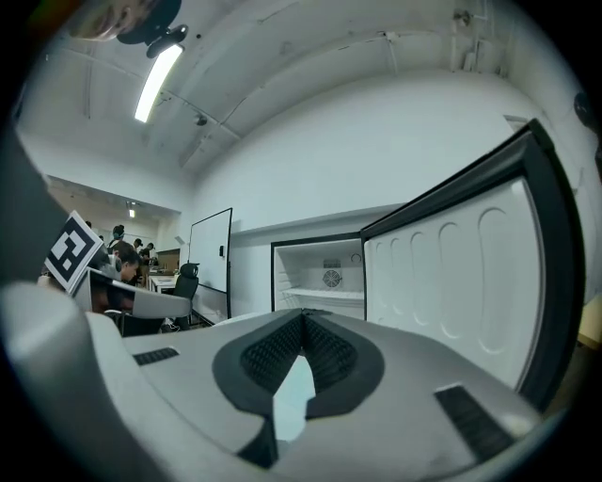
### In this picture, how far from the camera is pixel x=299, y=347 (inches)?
Approx. 3.6 in.

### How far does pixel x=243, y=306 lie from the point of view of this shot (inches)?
Approx. 56.8 in.

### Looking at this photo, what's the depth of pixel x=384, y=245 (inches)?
Approx. 10.6 in.

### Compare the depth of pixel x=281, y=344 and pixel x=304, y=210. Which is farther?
Pixel x=304, y=210.

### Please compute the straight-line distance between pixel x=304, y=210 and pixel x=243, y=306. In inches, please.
Approx. 48.9 in.

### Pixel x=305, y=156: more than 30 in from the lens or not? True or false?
True.

